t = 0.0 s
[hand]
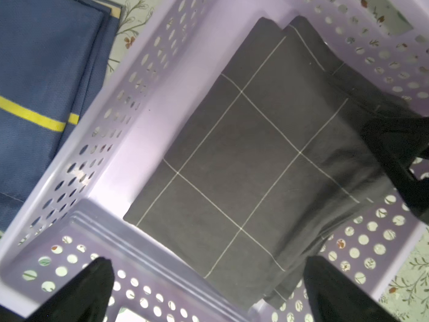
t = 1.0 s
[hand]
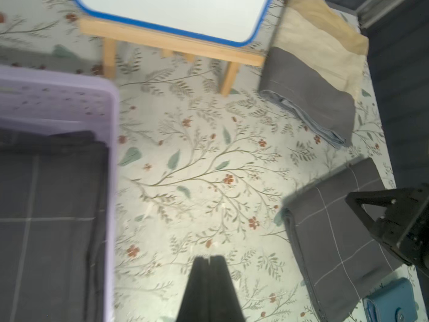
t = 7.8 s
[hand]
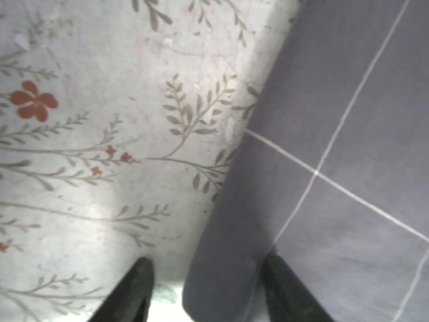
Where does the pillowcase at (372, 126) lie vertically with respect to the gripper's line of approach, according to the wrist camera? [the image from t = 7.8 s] up: 5.9 centimetres
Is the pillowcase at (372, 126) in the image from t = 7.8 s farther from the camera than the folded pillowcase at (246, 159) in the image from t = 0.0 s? nope
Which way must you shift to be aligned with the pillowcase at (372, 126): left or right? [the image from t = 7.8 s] right
